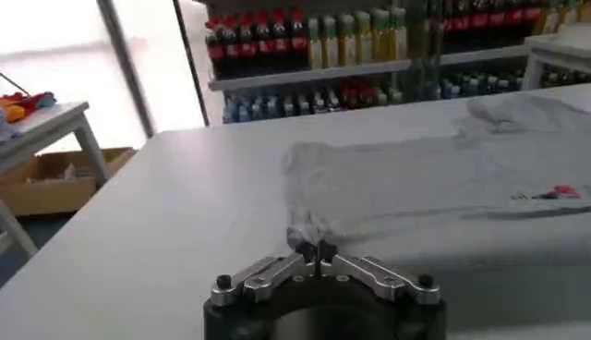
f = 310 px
Depth to the point at (x=183, y=31), please. Use a full sentence.
The camera sees the point at (x=183, y=31) at a depth of 114.9 centimetres.

What's the camera depth reading for the point at (x=465, y=138)? Use a full sentence.
The depth of the point at (x=465, y=138) is 46.6 centimetres.

distance from camera to the point at (x=185, y=119)? Use a full sentence.
The distance from the camera to the point at (x=185, y=119) is 208.1 centimetres.

The point at (x=64, y=22) or the point at (x=233, y=240), which one's closer? Use a full sentence.
Of the point at (x=64, y=22) and the point at (x=233, y=240), the one nearer the lens is the point at (x=233, y=240).

what depth is the point at (x=394, y=199) at
Use a full sentence.
The point at (x=394, y=199) sits 35.6 centimetres from the camera.

